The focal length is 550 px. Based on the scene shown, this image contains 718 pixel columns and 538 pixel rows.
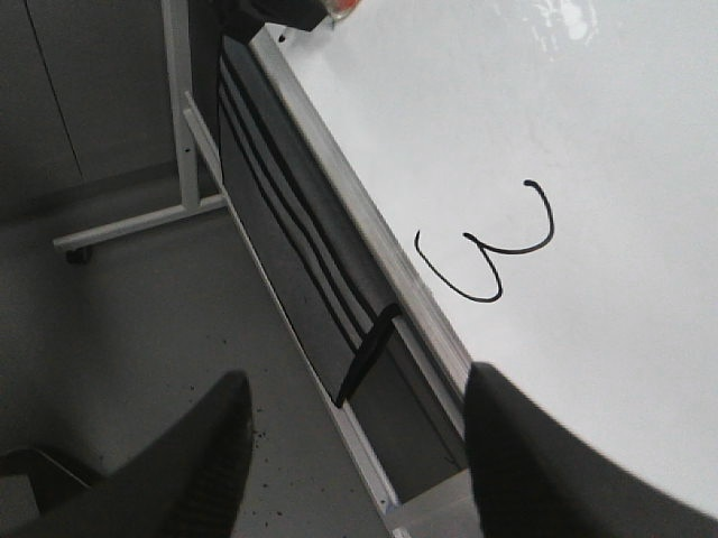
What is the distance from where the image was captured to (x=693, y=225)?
0.269 metres

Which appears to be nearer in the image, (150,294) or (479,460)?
(479,460)

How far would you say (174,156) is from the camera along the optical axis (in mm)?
1228

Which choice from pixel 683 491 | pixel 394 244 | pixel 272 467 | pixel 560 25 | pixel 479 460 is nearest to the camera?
pixel 479 460

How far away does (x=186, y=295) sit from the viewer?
1233 millimetres

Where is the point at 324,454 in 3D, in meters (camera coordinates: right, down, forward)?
(-0.078, 0.393, 1.099)

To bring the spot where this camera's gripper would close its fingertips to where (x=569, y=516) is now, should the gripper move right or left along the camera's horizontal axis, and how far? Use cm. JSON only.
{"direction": "right", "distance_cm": 2.4}

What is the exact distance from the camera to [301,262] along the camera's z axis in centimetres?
62.2

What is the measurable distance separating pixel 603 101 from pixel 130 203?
1194 millimetres

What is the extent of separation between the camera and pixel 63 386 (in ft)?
3.586

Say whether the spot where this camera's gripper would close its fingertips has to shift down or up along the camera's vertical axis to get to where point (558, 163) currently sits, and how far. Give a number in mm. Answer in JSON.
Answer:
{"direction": "up", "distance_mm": 85}

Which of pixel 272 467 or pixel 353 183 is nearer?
pixel 353 183

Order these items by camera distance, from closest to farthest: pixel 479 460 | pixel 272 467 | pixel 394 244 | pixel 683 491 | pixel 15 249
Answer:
1. pixel 479 460
2. pixel 683 491
3. pixel 394 244
4. pixel 272 467
5. pixel 15 249

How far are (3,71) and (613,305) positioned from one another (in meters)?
0.992

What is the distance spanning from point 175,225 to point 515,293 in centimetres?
112.8

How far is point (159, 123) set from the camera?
3.711 ft

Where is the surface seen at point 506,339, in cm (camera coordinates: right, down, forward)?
(8.5, 4.9, 32.8)

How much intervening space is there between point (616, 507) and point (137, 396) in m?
1.175

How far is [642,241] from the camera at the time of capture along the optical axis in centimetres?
28.2

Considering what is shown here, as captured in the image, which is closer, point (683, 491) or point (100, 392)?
point (683, 491)

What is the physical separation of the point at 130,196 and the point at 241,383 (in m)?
1.295

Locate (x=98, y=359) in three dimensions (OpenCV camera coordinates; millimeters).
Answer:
(-544, 209, 1134)

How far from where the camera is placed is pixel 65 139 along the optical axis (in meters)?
1.086

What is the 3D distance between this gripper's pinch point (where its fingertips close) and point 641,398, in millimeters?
221

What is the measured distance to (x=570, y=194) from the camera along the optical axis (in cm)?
30.5

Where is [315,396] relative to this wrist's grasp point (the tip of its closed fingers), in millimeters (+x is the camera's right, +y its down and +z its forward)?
(-101, 261, 1040)

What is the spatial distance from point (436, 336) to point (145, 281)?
102.9cm
